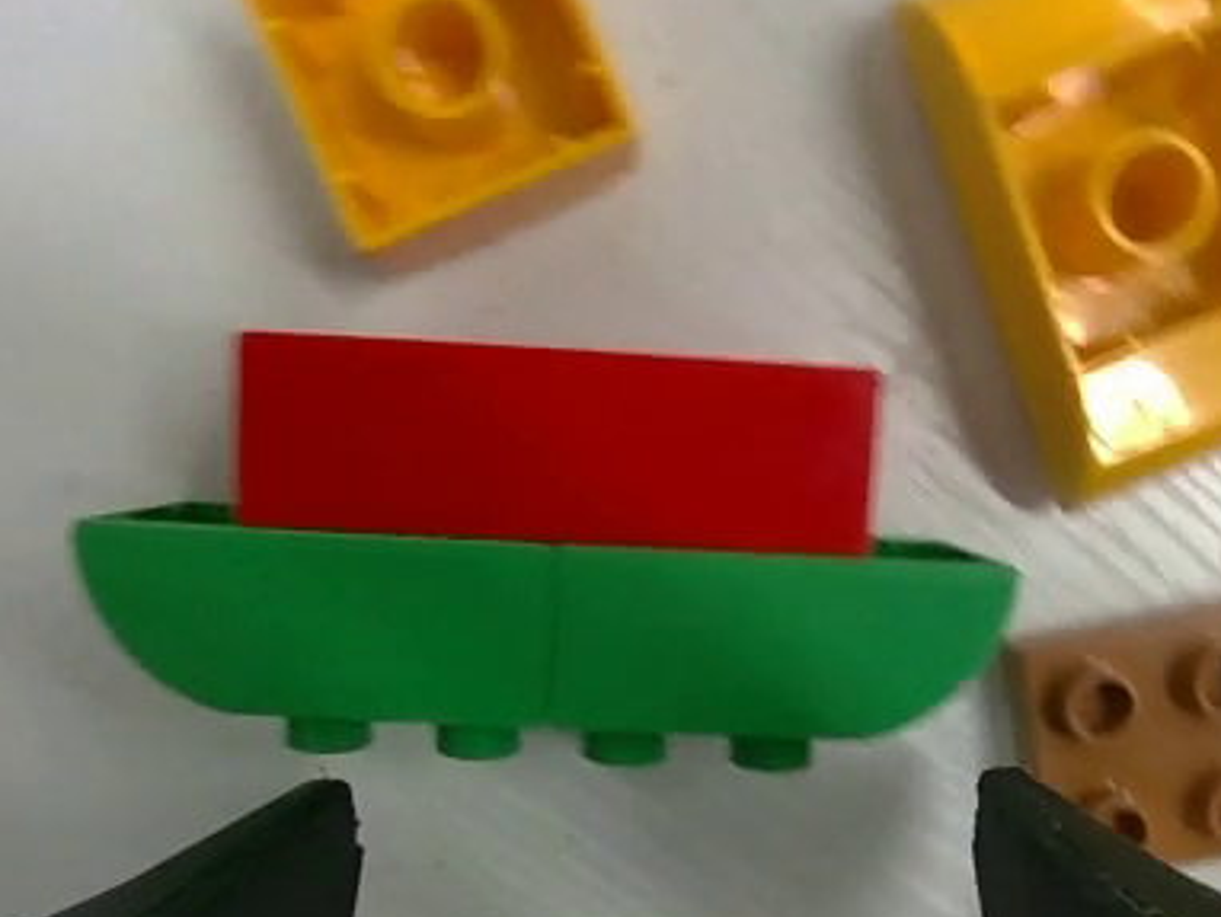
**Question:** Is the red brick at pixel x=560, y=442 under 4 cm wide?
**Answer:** yes

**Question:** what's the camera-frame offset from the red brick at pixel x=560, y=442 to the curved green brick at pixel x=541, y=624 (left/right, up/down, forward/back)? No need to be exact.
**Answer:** 0 cm left, then 2 cm down, then 0 cm forward

